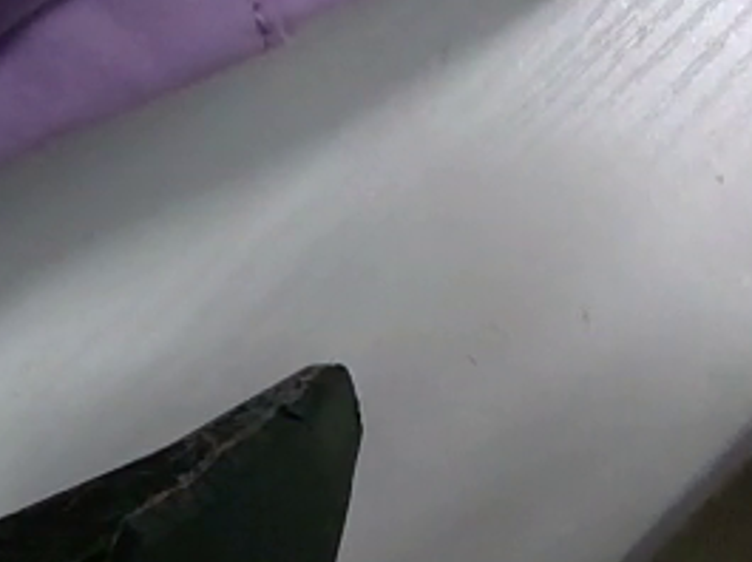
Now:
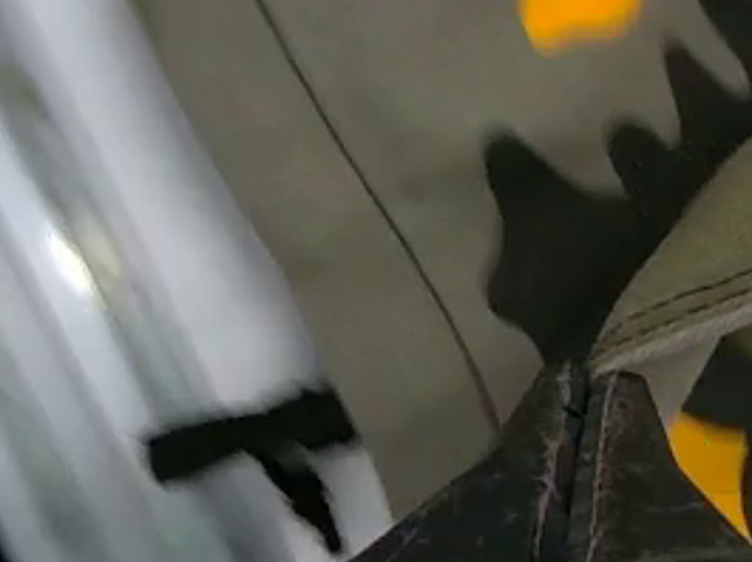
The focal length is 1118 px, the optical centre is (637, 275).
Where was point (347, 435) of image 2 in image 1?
out of view
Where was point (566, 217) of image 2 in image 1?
out of view
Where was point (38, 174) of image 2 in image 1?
out of view
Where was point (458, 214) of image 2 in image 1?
out of view
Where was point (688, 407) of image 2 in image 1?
out of view
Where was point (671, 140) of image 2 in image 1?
out of view
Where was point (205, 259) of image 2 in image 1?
out of view
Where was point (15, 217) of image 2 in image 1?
out of view
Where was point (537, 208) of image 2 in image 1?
out of view
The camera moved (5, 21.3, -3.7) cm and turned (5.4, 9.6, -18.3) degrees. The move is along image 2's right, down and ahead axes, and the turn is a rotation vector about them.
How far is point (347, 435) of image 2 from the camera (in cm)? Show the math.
In image 1: out of view, so can't triangulate
Depth by eye ≈ 20.5 cm
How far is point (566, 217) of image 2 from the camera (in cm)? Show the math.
In image 1: out of view, so can't triangulate
Depth by eye ≈ 21.0 cm
